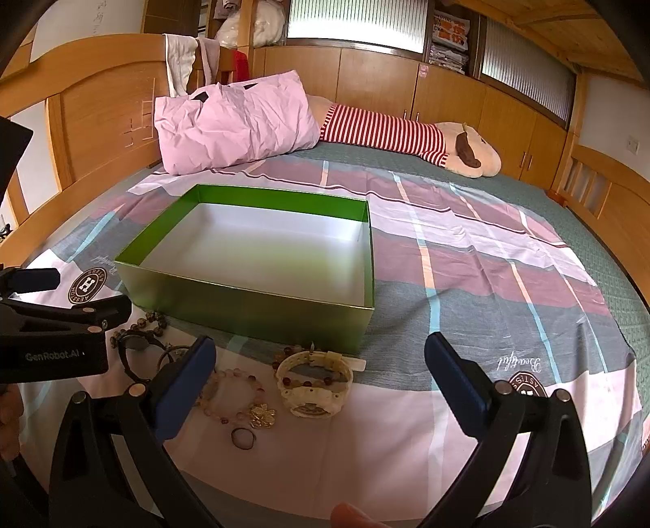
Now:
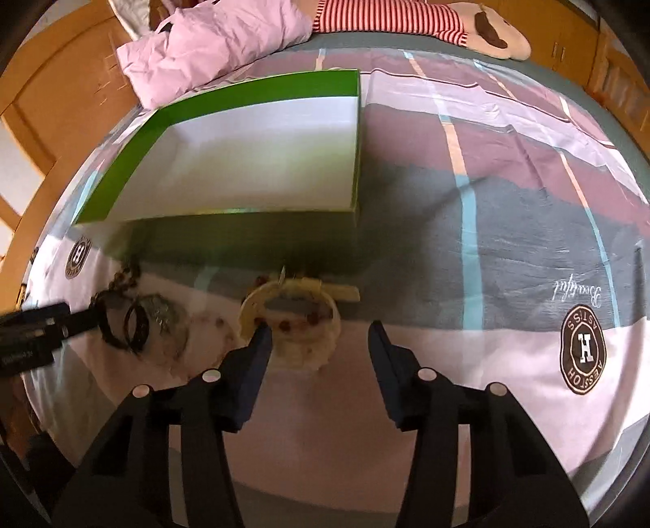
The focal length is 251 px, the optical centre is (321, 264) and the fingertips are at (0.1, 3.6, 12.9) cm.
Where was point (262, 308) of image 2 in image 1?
[289, 371]
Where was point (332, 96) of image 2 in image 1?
[344, 218]
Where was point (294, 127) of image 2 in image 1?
[307, 236]
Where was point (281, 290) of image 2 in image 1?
[308, 359]
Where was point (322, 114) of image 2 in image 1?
[332, 230]
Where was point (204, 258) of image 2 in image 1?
[234, 327]
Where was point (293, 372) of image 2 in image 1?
[311, 419]
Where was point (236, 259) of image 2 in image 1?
[263, 332]
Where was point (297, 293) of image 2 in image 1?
[320, 362]
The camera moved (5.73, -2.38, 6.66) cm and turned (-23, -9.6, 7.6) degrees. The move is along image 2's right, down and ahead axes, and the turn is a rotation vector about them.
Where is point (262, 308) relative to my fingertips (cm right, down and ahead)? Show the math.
Same point in image 1: (289, 371)
Lens distortion: small
Corrected for the turn = (289, 371) rotated by (23, 9.6, -7.6) degrees = (339, 265)
Disparity in x = 339 - 262 = 77 px
Pixels from centre = 339 - 321 = 18 px
Depth = (focal length · move right - pixels from centre · move ahead) / disparity = (251 · 5.73 - 18 · 6.66) / 77 = (1438.23 - 119.88) / 77 = 1318.35 / 77 = 17.1 cm
Right of the camera = (x - centre x) · depth / focal length = (262 - 321) · 17.1 / 251 = -4.0 cm
Down from the camera = (y - centre y) · depth / focal length = (308 - 264) · 17.1 / 251 = 3.0 cm
Offset = (right, down, depth) - fingertips = (-4.0, 3.0, 17.1) - (0.1, 3.6, 12.9) = (-4.1, -0.6, 4.2) cm
Would the fingertips close on that exact spot? no
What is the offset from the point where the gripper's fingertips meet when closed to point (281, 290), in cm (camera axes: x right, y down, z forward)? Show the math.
Same point in image 1: (308, 359)
Lens distortion: small
Corrected for the turn = (308, 359) rotated by (23, 9.6, -7.6) degrees = (356, 253)
Disparity in x = 356 - 281 = 75 px
Pixels from centre = 356 - 321 = 35 px
Depth = (focal length · move right - pixels from centre · move ahead) / disparity = (251 · 5.73 - 35 · 6.66) / 75 = (1438.23 - 233.1) / 75 = 1205.13 / 75 = 16.1 cm
Right of the camera = (x - centre x) · depth / focal length = (281 - 321) · 16.1 / 251 = -2.6 cm
Down from the camera = (y - centre y) · depth / focal length = (290 - 264) · 16.1 / 251 = 1.7 cm
Offset = (right, down, depth) - fingertips = (-2.6, 1.7, 16.1) - (0.1, 3.6, 12.9) = (-2.7, -1.9, 3.2) cm
Would the fingertips close on that exact spot? no
